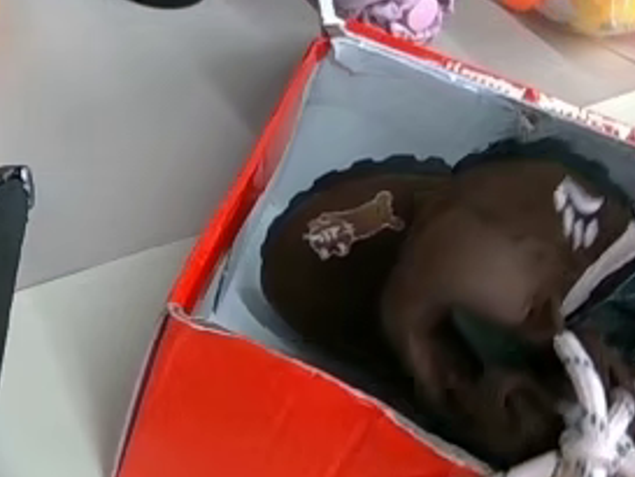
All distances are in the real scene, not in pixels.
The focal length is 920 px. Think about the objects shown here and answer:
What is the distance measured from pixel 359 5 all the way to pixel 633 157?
19.8cm

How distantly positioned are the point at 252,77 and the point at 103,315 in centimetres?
17.0

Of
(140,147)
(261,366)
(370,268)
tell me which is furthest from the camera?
(140,147)

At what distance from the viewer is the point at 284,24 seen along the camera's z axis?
47.5cm

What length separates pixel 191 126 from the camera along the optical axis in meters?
0.391

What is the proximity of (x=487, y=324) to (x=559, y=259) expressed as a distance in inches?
0.96

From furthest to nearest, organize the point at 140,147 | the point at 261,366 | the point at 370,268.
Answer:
the point at 140,147
the point at 370,268
the point at 261,366

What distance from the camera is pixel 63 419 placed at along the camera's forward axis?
269mm

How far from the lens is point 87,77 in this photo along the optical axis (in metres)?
0.392

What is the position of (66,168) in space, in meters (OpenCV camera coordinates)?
(-0.097, -0.027, 0.348)

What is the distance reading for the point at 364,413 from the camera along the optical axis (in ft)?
0.679

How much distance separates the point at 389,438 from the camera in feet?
0.684

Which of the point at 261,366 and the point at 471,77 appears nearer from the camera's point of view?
the point at 261,366

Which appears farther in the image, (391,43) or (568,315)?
(391,43)

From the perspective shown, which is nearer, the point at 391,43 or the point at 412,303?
the point at 412,303

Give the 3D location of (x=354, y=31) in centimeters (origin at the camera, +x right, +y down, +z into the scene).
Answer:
(1.3, -7.3, 32.2)

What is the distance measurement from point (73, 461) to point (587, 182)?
159 millimetres

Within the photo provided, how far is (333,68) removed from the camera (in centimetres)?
31.9

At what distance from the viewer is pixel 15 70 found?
0.381 metres

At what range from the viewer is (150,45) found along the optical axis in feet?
1.392

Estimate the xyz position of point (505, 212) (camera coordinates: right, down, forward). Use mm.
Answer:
(47, -7, 232)

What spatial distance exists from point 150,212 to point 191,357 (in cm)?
13.8

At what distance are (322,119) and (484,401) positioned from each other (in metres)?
0.142
